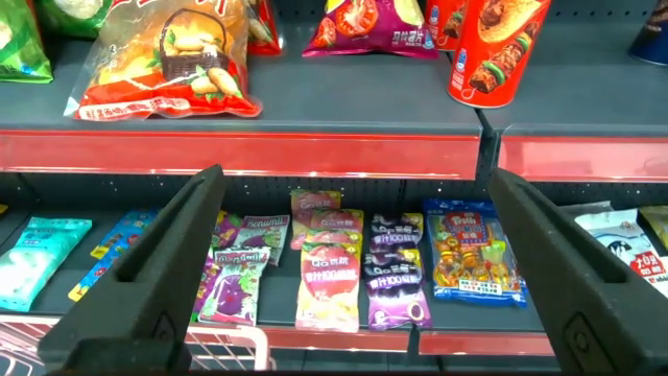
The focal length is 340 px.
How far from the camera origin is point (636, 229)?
68.1 centimetres

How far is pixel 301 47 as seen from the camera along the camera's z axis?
17.68 inches

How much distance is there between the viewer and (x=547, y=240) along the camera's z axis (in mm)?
91

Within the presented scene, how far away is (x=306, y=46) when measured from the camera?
1.482 feet

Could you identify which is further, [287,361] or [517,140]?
[287,361]

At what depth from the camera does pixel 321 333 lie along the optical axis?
59.4 centimetres

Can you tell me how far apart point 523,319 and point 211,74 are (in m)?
0.628

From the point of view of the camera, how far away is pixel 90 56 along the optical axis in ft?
1.169

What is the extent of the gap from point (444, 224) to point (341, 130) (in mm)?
473

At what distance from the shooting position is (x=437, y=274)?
63.1 cm

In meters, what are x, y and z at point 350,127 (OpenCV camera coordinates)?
(0.016, -0.060, 0.307)

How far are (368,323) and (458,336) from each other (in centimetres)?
15.8

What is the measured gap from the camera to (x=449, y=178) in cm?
31.0

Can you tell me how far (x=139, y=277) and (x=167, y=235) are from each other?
1.5cm

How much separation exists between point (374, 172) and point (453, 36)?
242mm

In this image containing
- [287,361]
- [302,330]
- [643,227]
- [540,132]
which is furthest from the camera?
[287,361]

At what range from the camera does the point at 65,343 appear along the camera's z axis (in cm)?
6.3

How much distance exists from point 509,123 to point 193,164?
0.294 meters

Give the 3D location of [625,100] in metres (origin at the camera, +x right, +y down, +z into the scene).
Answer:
(0.290, -0.094, 0.335)

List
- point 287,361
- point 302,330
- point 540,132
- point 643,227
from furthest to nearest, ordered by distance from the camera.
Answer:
point 287,361 > point 643,227 > point 302,330 > point 540,132

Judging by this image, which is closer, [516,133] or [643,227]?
[516,133]

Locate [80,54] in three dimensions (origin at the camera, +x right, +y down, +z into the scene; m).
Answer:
(-0.325, -0.181, 0.437)

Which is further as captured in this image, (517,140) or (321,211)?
(321,211)
